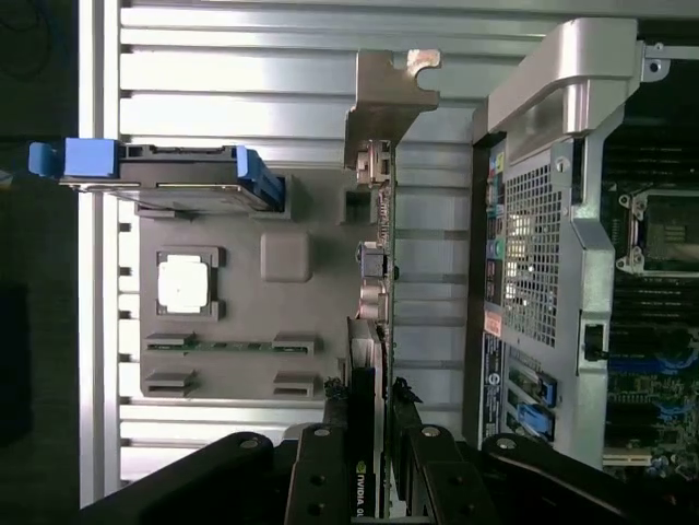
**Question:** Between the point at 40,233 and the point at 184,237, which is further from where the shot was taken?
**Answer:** point at 40,233

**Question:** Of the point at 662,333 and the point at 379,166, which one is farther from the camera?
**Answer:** point at 662,333

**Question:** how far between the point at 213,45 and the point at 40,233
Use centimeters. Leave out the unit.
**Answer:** 120.9

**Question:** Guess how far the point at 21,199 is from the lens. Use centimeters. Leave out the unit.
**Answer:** 128.1

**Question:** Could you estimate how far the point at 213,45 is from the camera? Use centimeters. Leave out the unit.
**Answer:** 38.5

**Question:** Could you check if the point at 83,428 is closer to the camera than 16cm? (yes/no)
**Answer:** No.

